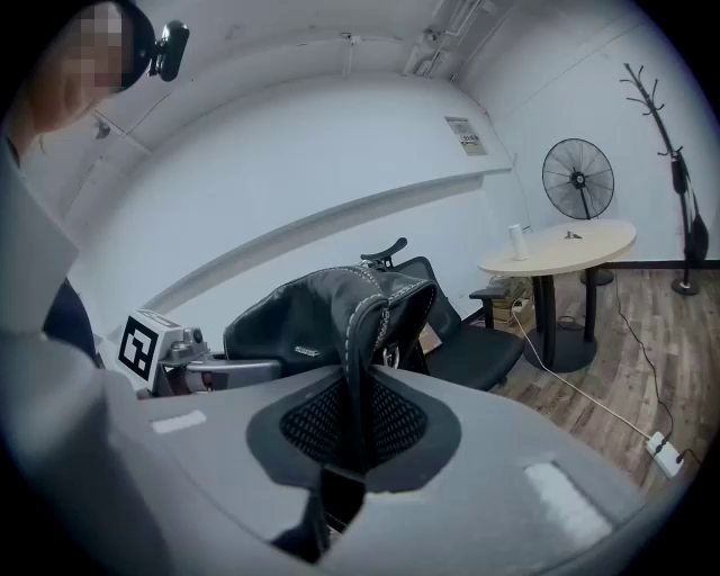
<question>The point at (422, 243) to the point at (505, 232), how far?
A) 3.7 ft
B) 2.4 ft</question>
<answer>A) 3.7 ft</answer>
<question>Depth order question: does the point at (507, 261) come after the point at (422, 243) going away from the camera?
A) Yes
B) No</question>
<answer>B) No</answer>
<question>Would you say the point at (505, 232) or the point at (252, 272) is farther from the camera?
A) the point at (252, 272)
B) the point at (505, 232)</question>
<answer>B) the point at (505, 232)</answer>
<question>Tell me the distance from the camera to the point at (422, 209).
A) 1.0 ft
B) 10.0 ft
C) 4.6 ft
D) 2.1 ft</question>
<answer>C) 4.6 ft</answer>
